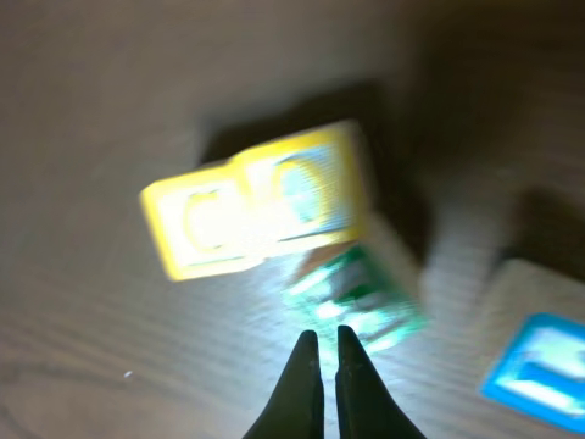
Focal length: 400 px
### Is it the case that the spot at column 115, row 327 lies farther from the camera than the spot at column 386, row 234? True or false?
True.

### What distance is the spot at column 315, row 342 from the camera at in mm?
It's about 86 mm away.

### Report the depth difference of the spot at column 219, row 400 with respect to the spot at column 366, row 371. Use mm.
About 101 mm further away.

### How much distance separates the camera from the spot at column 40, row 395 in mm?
204 mm, roughly.

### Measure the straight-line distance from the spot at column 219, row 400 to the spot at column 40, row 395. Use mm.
Looks like 100 mm.

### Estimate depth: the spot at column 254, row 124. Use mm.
The spot at column 254, row 124 sits about 133 mm away.

